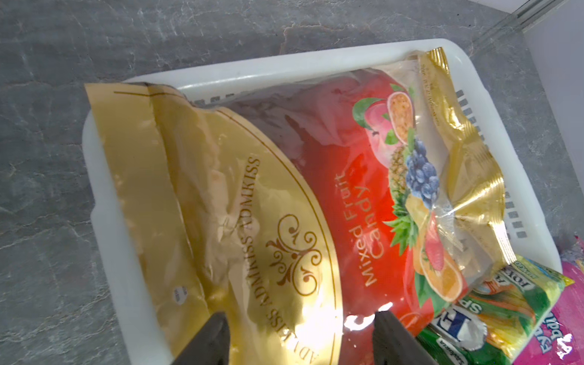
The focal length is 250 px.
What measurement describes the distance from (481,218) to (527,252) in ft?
0.281

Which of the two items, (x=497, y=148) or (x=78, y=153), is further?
(x=497, y=148)

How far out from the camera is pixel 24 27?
0.734 ft

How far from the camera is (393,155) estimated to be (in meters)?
0.168

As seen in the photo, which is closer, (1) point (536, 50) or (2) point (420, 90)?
(2) point (420, 90)

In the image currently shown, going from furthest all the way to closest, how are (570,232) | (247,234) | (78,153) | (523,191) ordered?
(570,232)
(523,191)
(78,153)
(247,234)

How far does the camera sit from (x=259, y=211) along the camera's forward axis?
0.432 feet

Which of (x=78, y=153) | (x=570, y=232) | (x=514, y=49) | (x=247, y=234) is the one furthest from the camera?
(x=514, y=49)

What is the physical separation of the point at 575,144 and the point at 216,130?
74.8cm

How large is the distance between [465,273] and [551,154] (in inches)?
19.92

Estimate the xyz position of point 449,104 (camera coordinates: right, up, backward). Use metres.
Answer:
(0.144, 0.066, -0.225)

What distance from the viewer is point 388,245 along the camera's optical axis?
15.5 cm

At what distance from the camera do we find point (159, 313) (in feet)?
0.408

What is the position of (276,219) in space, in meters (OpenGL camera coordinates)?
(-0.008, -0.018, -0.133)

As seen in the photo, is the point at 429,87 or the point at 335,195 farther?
the point at 429,87

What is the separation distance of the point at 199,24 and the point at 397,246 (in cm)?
29.2

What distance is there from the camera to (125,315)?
0.120m

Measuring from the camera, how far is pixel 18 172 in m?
0.201

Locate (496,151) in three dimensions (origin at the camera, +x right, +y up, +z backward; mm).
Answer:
(218, 31, -263)

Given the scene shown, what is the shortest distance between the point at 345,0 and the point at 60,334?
1.570 feet

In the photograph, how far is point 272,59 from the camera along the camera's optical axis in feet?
0.588

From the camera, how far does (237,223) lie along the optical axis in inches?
5.15
